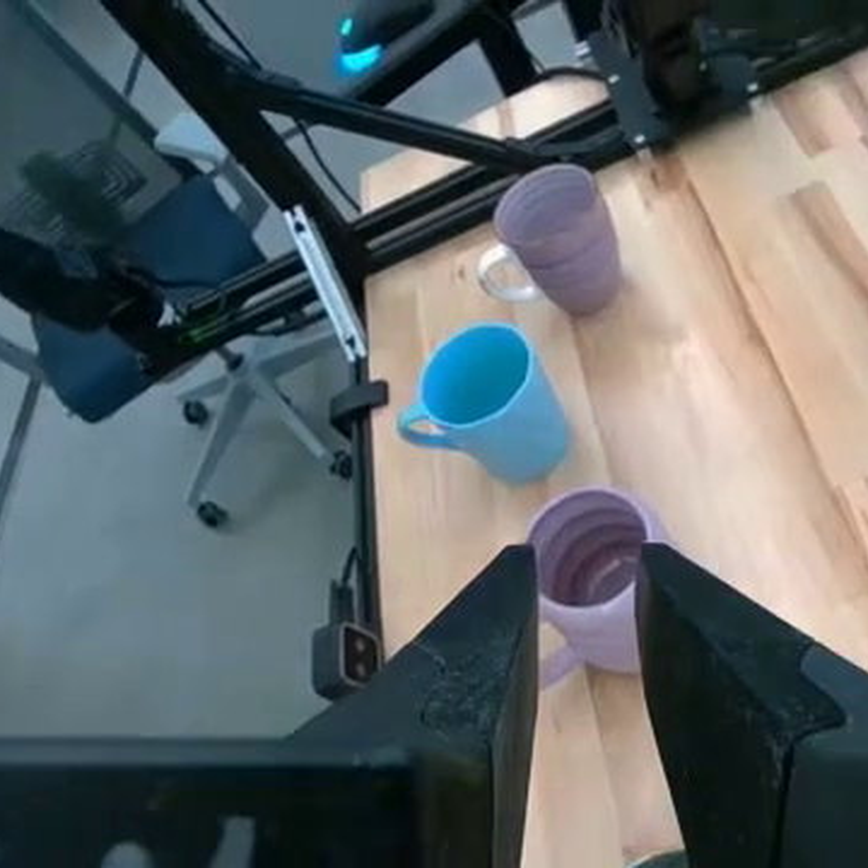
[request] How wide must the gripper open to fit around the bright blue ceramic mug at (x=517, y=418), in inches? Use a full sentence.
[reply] The real width of the bright blue ceramic mug at (x=517, y=418) is roughly 4.5 inches.
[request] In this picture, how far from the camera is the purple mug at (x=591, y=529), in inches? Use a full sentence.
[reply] The distance from the camera to the purple mug at (x=591, y=529) is 18.9 inches.
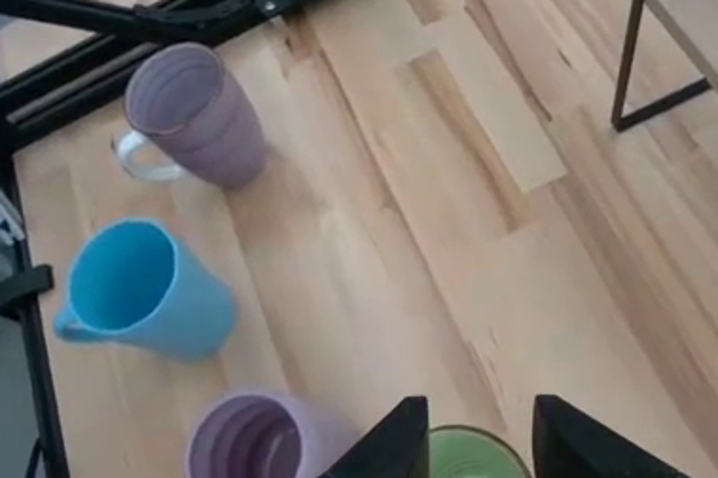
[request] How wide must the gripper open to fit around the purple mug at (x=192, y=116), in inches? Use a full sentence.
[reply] The real width of the purple mug at (x=192, y=116) is roughly 4.0 inches.
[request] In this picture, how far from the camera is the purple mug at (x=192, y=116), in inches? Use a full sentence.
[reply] The distance from the camera to the purple mug at (x=192, y=116) is 19.5 inches.
